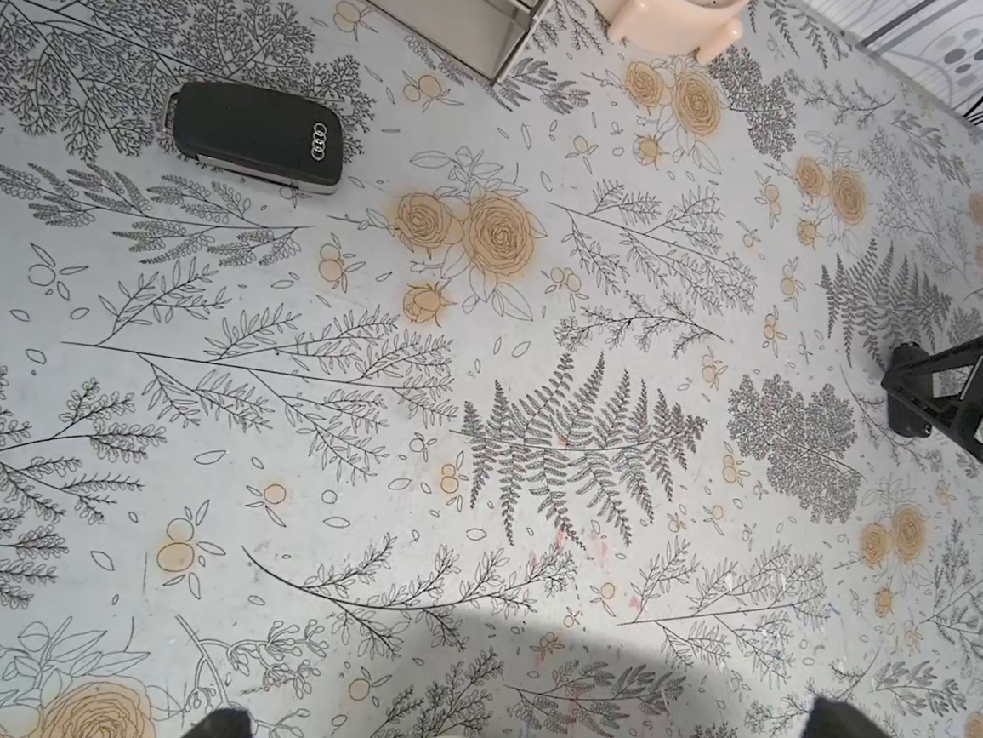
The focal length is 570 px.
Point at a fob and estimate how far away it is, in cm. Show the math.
Location: (247, 129)
Opposite edges: (245, 174), (267, 90)
Span in the image = sqrt((267 - 245)^2 + (174 - 90)^2) = 87 px
Real span: about 3.5 cm
Depth = focal length * real span / span in the image = 570 * 3.5 / 87 = 22.9 cm
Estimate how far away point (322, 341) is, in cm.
26.3
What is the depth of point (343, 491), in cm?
26.1
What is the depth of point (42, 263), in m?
0.22
